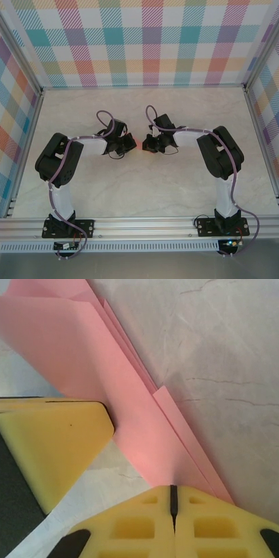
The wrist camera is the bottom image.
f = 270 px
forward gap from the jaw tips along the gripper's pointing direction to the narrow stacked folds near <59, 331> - 0.050 m
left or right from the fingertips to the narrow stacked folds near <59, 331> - left
